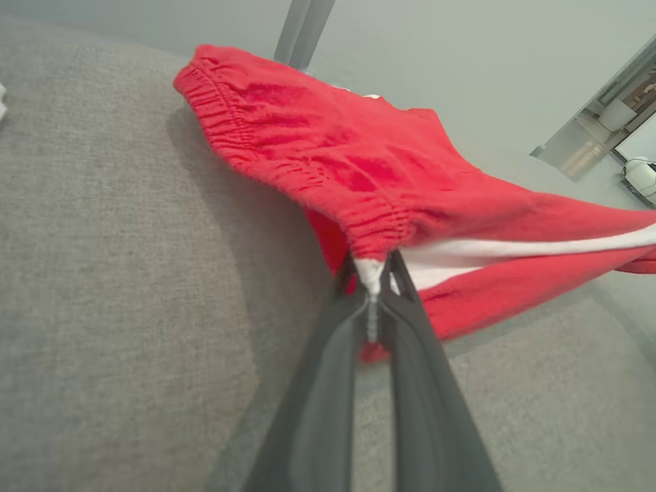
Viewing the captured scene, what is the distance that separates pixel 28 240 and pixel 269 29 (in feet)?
1.64

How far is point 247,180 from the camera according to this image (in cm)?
17.7

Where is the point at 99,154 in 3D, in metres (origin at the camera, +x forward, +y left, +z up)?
(0.148, 0.097, 0.039)

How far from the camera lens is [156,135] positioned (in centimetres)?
16.9

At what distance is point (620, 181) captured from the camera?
252.3 cm

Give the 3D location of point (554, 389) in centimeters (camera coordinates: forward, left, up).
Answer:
(18.1, -13.2, -8.4)

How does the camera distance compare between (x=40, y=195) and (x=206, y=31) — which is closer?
(x=40, y=195)

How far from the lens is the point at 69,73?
0.566ft

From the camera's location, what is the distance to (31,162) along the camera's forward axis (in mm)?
133

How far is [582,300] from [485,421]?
18.6cm

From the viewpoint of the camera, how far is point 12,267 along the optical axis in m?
0.11

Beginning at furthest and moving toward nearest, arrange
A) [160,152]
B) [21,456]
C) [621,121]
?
[621,121] → [160,152] → [21,456]

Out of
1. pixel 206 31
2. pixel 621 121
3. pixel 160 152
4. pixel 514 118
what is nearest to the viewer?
pixel 160 152

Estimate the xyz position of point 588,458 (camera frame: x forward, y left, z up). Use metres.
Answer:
(0.162, -0.140, -0.115)

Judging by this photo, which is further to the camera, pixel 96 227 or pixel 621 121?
pixel 621 121

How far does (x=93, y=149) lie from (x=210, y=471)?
0.14 metres

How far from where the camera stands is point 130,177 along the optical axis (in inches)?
5.82

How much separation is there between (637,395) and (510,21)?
71.6 centimetres

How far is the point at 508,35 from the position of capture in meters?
0.65

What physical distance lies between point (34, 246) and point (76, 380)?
0.159ft

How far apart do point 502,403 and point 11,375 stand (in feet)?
0.62

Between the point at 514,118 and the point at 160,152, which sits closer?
the point at 160,152

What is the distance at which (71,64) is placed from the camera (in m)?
0.18
